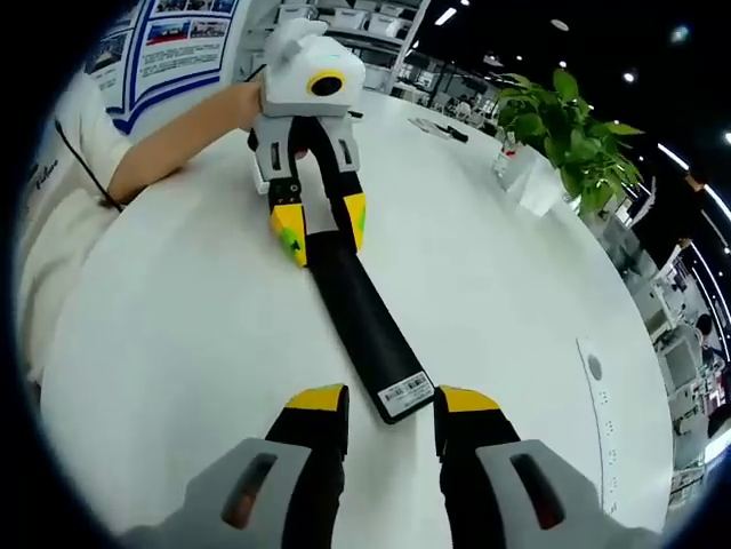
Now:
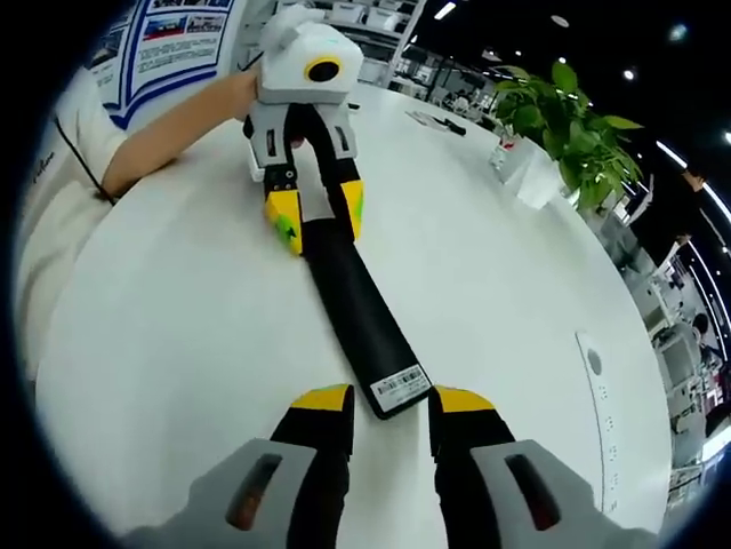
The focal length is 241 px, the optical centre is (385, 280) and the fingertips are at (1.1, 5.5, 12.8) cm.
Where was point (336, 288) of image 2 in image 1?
[342, 299]
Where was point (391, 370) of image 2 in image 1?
[397, 377]
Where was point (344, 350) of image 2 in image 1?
[352, 360]
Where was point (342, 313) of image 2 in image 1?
[347, 323]
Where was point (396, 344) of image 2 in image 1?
[401, 351]
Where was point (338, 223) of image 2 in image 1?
[341, 235]
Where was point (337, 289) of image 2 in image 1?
[342, 300]
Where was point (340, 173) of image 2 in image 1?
[344, 186]
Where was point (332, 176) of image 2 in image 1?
[336, 189]
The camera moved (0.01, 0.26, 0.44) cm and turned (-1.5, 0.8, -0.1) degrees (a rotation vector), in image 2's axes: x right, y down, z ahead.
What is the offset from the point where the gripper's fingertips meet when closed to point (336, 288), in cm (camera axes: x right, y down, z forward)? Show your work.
Match in image 1: (342, 299)
Lens distortion: small
Without the rotation = (342, 299) rotated by (1.5, -0.8, 0.1) degrees = (339, 293)
Shift in y = 293 - 288 = 5 px, too small to triangulate
Depth by eye ≈ 15.1 cm
Right of the camera = (x - centre x) × depth / focal length = (336 - 385) × 15.1 / 241 = -3.1 cm
Down from the camera = (y - centre y) × depth / focal length = (288 - 280) × 15.1 / 241 = 0.5 cm
Offset = (right, down, depth) - fingertips = (-3.1, 0.5, 15.1) - (1.1, 5.5, 12.8) = (-4.2, -5.0, 2.3) cm
Between the fingers? no
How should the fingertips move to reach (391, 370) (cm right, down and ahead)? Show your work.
Match in image 1: (397, 377)
Lens distortion: small
Without the rotation = (397, 377) rotated by (1.5, -0.8, 0.1) degrees = (393, 370)
Shift in x = 393 - 391 = 2 px, too small to triangulate
Depth by eye ≈ 12.5 cm
Right of the camera ≈ 0.4 cm
Down from the camera ≈ 4.9 cm
Offset = (right, down, depth) - fingertips = (0.4, 4.9, 12.5) - (1.1, 5.5, 12.8) = (-0.7, -0.6, -0.3) cm
Between the fingers? yes
